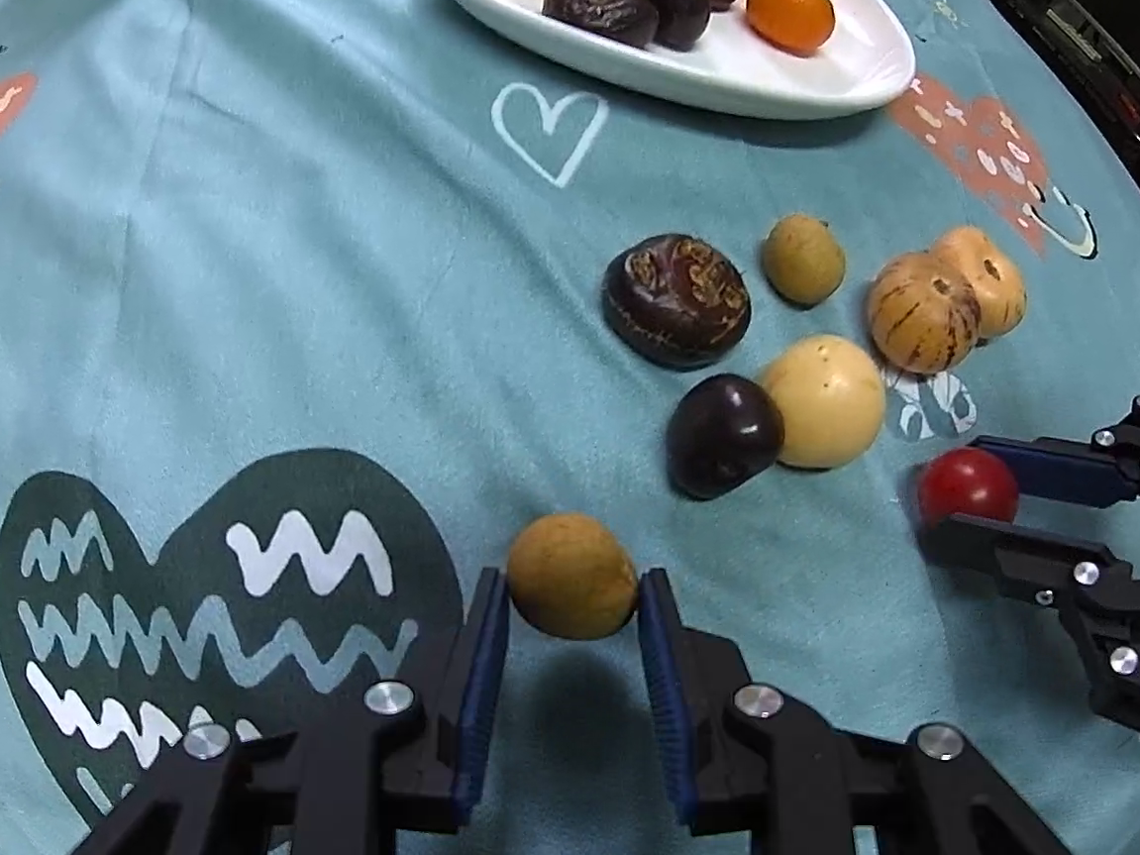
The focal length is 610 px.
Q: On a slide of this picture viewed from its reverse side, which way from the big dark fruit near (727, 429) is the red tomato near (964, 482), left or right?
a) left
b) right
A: a
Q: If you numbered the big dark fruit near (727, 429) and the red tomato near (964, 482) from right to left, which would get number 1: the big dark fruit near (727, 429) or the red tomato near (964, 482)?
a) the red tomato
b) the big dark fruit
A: a
